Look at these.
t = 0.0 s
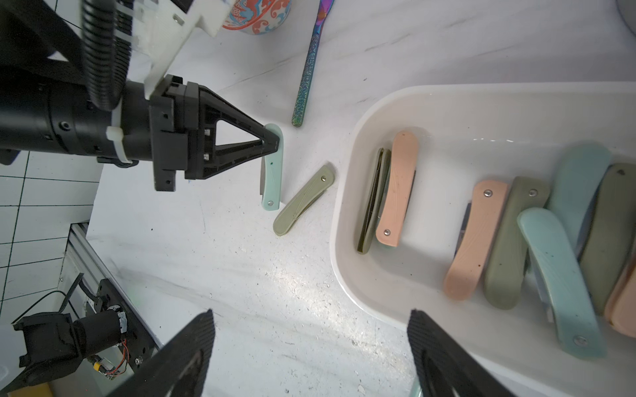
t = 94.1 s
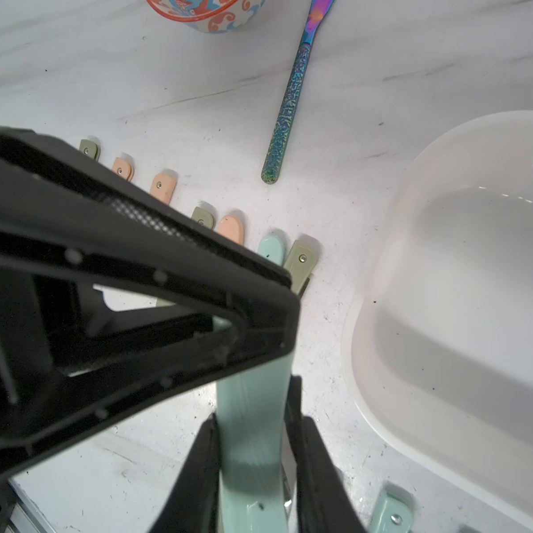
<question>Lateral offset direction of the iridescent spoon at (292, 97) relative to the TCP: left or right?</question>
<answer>Right</answer>
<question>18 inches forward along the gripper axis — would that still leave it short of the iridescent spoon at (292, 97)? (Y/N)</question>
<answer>N</answer>
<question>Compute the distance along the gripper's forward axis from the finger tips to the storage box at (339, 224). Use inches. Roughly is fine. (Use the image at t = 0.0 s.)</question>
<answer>4 inches</answer>
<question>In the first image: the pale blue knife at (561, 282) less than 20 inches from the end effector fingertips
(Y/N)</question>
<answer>Y</answer>
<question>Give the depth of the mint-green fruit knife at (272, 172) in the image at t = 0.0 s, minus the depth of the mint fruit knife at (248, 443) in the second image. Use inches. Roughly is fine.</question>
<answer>6 inches</answer>
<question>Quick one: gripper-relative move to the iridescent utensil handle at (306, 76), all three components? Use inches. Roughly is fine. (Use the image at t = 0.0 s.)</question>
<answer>0 inches left; 4 inches up; 10 inches forward</answer>
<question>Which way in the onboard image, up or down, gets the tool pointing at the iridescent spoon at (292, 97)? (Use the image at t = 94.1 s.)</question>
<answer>Up</answer>
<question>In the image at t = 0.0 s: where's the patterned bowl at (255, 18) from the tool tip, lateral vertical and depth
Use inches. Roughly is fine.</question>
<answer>3 inches left; 6 inches up; 10 inches forward</answer>
